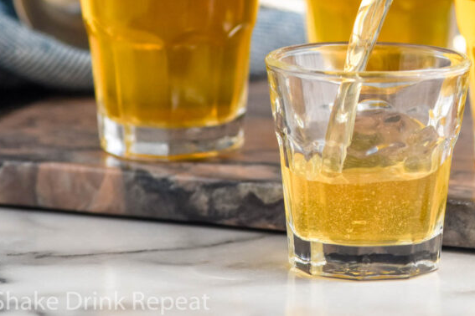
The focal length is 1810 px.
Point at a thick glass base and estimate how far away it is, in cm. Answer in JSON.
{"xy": [363, 258], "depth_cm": 46.1}
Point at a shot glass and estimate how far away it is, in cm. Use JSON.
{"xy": [375, 161], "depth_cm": 45.6}
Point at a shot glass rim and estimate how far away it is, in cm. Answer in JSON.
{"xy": [369, 74], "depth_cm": 45.0}
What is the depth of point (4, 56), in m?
0.608
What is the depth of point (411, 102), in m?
0.456
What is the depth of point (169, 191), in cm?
51.2
